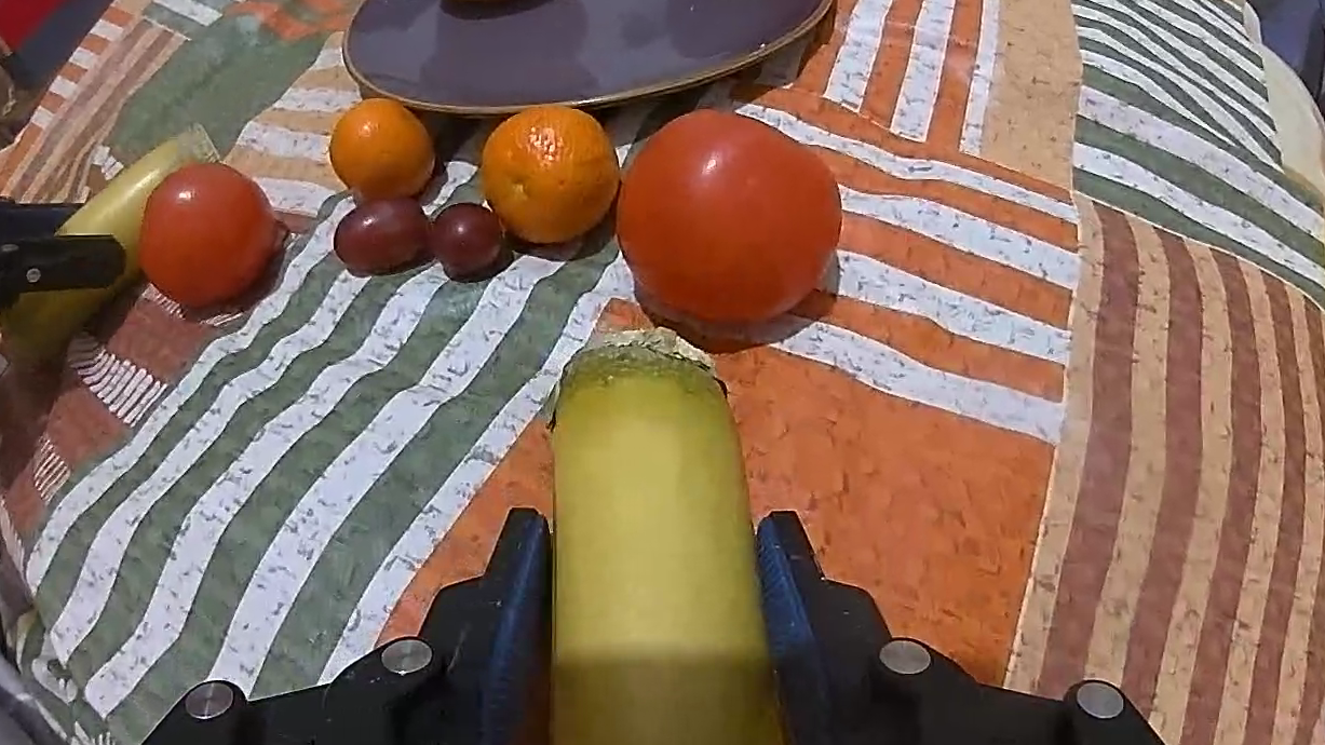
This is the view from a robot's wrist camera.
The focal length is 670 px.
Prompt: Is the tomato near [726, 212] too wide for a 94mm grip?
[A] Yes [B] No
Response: [B]

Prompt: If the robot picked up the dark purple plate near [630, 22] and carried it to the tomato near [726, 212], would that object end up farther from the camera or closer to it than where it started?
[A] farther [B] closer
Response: [B]

